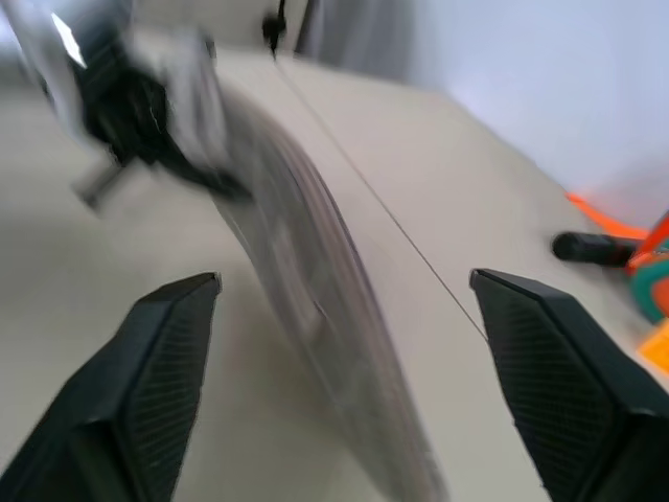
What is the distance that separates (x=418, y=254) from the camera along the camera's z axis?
0.379 meters

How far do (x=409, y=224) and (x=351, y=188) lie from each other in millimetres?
72

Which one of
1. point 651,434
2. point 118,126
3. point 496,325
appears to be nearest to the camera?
point 651,434

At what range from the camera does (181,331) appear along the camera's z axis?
76mm

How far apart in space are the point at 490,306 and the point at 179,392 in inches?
2.68

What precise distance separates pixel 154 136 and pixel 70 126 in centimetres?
4.4

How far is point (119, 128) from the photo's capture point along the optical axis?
21.7 centimetres

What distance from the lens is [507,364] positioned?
85 millimetres

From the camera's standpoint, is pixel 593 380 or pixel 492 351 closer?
pixel 593 380

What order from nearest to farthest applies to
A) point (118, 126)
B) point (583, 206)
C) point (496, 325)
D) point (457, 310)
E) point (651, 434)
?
point (651, 434), point (496, 325), point (118, 126), point (457, 310), point (583, 206)

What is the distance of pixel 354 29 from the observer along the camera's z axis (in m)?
0.985

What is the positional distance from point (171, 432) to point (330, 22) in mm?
1019

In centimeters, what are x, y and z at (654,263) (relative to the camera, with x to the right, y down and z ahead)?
(34.3, 1.3, 42.9)

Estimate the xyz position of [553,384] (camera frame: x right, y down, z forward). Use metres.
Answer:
(0.037, 0.022, 0.068)

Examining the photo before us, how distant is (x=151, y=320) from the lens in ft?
0.231

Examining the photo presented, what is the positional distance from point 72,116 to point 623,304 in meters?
0.491

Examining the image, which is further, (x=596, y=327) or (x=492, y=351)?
(x=492, y=351)

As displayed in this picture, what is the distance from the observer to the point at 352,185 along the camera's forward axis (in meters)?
0.443

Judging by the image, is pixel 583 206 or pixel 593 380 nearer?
pixel 593 380

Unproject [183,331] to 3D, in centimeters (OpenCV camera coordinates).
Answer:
(-2.7, 1.5, 7.7)

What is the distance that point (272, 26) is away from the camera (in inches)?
32.63

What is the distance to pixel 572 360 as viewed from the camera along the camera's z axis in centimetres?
6.4
